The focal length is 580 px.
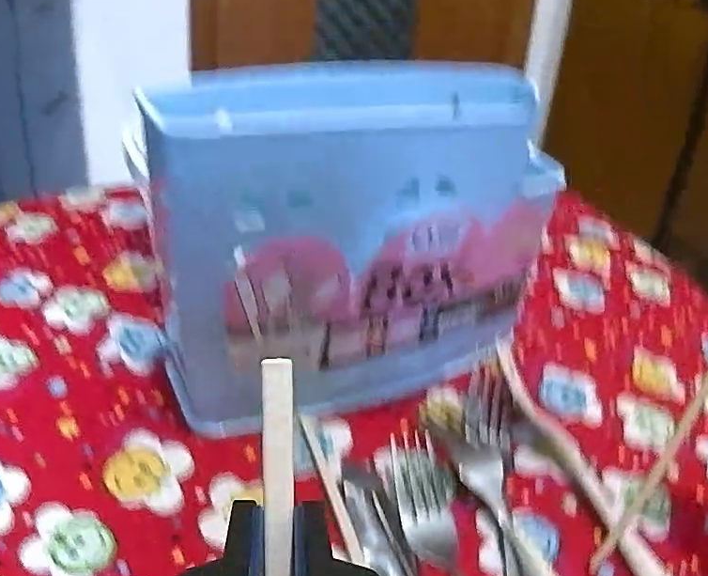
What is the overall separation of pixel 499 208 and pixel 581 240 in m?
0.242

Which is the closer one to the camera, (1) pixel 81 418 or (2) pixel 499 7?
(1) pixel 81 418

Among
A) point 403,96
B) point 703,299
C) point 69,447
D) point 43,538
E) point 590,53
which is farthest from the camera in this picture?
point 590,53

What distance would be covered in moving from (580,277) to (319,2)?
1.174 m

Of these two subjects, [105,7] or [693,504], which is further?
[105,7]

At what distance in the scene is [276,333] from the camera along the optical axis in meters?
0.231

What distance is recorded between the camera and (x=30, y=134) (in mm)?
1035

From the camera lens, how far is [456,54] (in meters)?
1.442

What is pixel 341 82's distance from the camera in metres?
0.254

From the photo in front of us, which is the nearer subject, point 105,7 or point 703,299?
point 703,299

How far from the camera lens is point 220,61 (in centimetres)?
135.5

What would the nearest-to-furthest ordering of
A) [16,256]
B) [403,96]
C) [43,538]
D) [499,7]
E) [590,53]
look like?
[43,538]
[403,96]
[16,256]
[590,53]
[499,7]

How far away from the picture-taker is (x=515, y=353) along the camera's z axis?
1.067 feet

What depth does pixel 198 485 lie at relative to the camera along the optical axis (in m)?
0.226

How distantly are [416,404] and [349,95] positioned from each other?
15.2 cm

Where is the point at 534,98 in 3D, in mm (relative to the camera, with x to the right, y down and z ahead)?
(96, -101, 286)

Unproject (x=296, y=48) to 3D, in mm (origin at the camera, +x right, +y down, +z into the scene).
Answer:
(-130, -607, 1373)

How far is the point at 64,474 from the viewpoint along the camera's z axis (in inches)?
8.64

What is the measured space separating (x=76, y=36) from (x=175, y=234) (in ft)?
4.554

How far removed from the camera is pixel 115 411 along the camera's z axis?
0.835ft

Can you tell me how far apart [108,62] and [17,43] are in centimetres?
42.4

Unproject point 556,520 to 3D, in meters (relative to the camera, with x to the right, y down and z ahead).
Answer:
(0.092, 0.098, 0.231)

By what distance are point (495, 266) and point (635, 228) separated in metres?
0.957
